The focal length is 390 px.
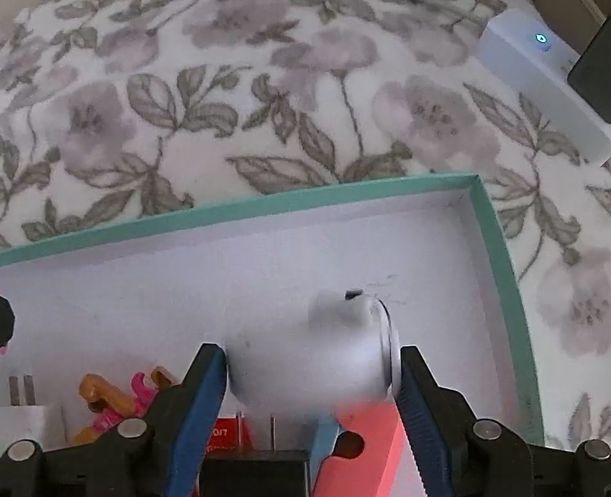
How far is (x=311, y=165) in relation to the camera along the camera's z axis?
0.664 feet

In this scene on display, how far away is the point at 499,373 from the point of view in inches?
6.33

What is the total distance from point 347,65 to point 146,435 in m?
0.22

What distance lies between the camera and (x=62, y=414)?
16.1 cm

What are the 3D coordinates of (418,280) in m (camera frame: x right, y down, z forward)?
(0.053, 0.015, 0.178)

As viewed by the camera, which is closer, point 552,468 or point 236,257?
point 552,468

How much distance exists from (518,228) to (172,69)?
0.22 metres

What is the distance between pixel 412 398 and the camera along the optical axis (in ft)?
0.31

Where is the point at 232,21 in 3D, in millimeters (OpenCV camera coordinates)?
(-52, -160, 241)

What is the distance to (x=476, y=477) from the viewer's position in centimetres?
6.4

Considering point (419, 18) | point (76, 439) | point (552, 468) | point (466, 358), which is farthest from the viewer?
point (419, 18)

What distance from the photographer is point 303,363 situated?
3.98 inches

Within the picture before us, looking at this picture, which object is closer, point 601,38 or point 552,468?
point 552,468

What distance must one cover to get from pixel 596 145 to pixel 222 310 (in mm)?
237

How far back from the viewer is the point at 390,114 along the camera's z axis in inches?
8.27

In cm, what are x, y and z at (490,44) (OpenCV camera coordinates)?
(11.9, -13.1, 20.8)

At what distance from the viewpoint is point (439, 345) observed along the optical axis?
16.9cm

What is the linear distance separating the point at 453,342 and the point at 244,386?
105mm

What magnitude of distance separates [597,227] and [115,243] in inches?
10.45

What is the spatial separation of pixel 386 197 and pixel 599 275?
13.5cm

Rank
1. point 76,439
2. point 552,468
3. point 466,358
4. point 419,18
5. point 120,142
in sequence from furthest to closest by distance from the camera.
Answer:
point 419,18 > point 120,142 > point 466,358 > point 76,439 > point 552,468

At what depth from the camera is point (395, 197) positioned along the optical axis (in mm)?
173

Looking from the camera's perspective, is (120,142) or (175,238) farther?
(120,142)
